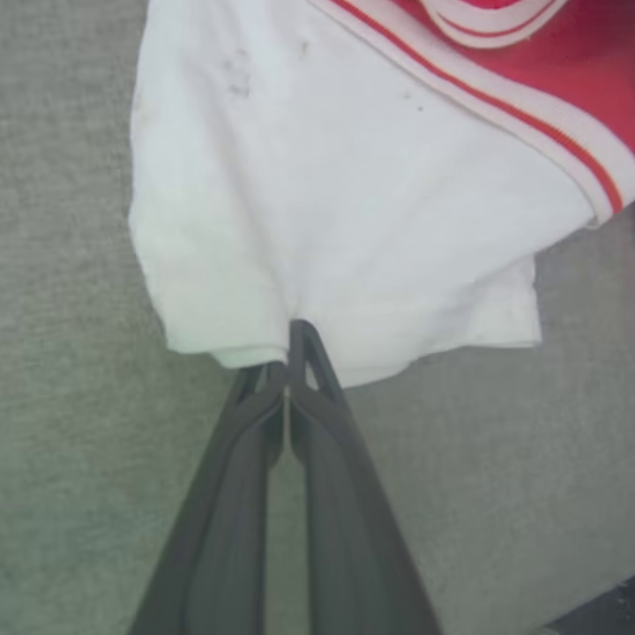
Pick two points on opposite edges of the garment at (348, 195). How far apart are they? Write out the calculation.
Actual span ≈ 12.1 cm
Edge pixels: (133, 162), (572, 231)
Span in pixels = √((572 − 133)² + (231 − 162)²) = 444 px
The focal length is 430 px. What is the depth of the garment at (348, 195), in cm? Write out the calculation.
Depth = focal length × actual span / span in pixels = 430 × 12.1 / 444 = 11.7 cm
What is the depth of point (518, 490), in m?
0.126
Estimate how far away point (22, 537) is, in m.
0.099
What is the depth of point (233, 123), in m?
0.112
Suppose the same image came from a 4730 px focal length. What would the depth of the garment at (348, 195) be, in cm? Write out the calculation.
Depth = focal length × actual span / span in pixels = 4730 × 12.1 / 444 = 128.9 cm
